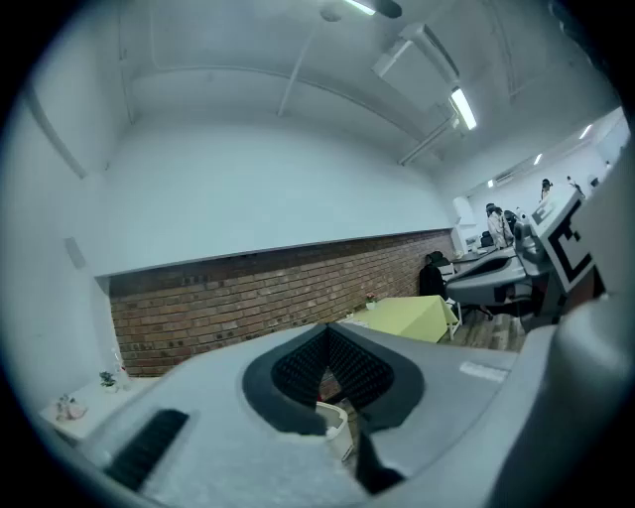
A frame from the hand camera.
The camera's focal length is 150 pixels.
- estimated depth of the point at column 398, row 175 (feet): 7.1
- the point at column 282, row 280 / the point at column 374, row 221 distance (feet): 3.7
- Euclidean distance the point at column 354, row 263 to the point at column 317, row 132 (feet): 5.4
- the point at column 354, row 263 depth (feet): 4.8
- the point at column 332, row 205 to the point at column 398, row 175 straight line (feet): 5.5
